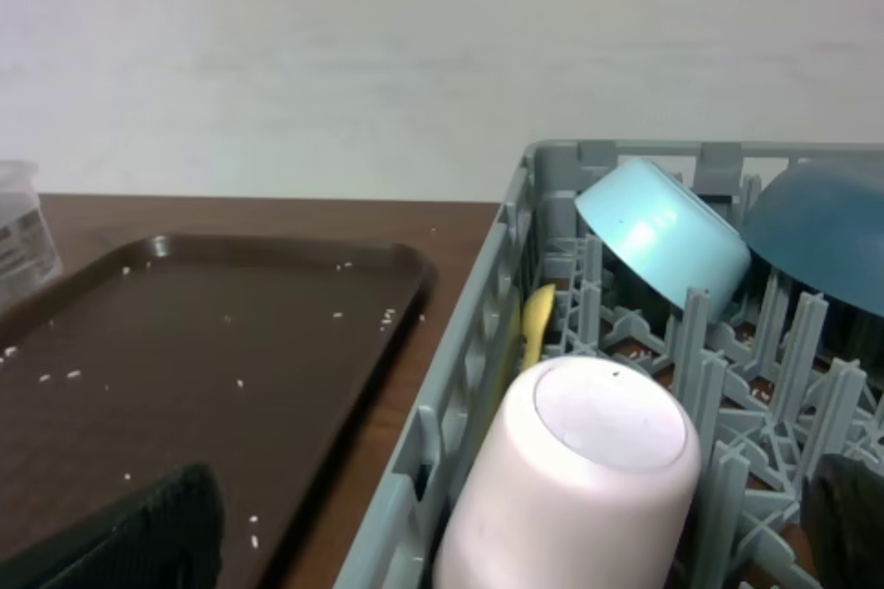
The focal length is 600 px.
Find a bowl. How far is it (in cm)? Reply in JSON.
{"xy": [656, 224], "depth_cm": 33.3}
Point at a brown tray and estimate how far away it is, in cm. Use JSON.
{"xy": [191, 315], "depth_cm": 45.7}
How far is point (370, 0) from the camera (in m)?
0.546
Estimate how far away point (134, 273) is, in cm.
52.0
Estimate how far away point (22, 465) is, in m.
0.328
